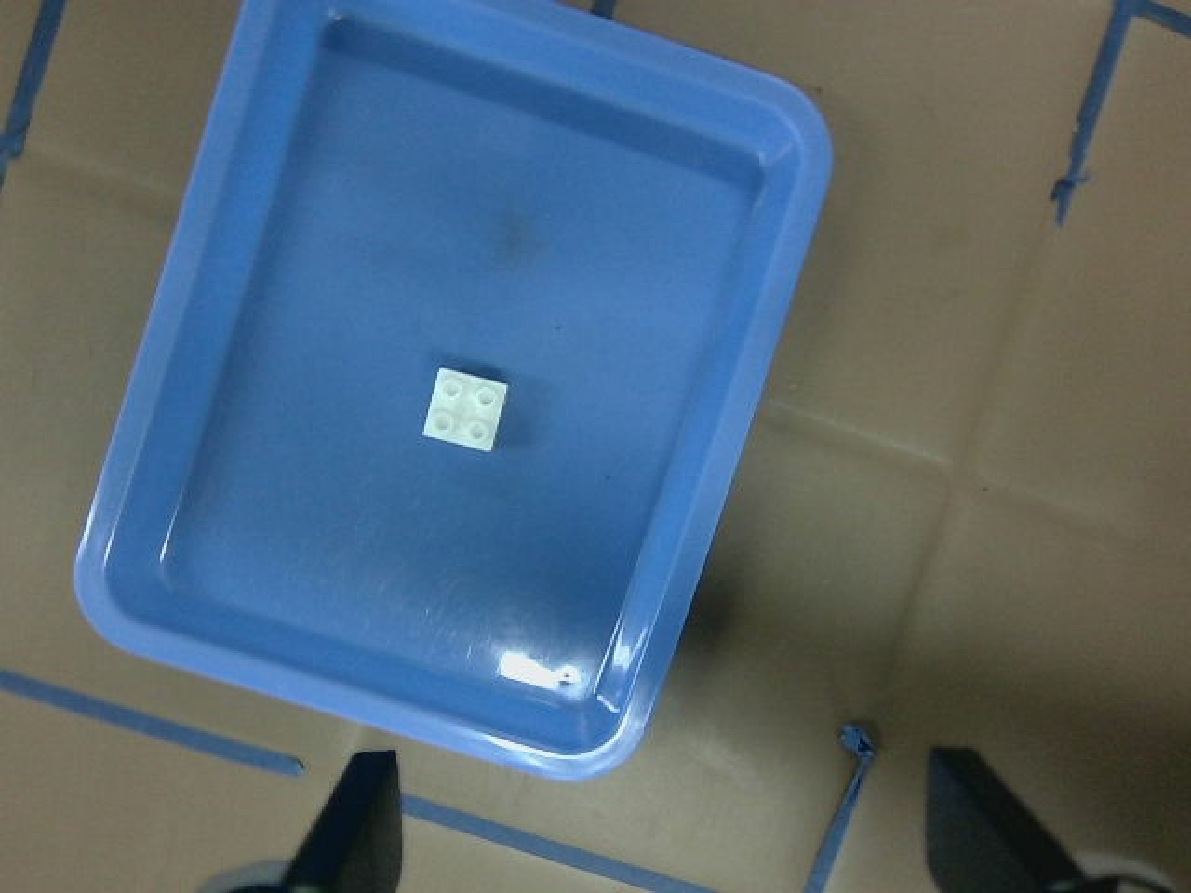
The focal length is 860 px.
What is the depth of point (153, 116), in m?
0.398
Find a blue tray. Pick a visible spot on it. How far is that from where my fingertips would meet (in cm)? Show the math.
Where the fingertips would meet: at (667, 759), depth ≈ 16.0 cm
Blue tray: at (555, 203), depth ≈ 40.9 cm
Forward = object depth − fingertip depth = 40.9 − 16.0 = 24.9 cm
Right of the fingertips ≈ -3.4 cm
Down from the fingertips ≈ -17.4 cm
Distance = √(forward² + right² + down²) = √(24.9² + (-3.4)² + (-17.4)²) = 30.6 cm
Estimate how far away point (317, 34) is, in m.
0.395
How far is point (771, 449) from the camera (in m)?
0.421
